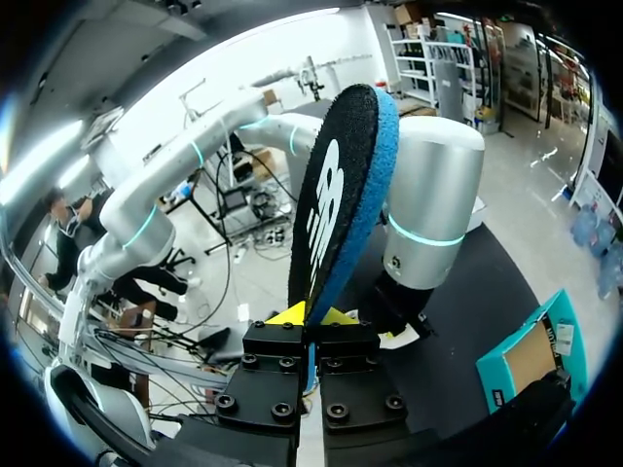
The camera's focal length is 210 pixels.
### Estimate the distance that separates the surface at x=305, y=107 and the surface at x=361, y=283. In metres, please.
2.35 m

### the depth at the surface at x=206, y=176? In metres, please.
2.03 m

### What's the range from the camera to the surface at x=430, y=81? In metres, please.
2.76 m

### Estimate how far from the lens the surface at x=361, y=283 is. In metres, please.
0.61 m

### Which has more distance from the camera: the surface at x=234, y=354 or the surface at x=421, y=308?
the surface at x=234, y=354

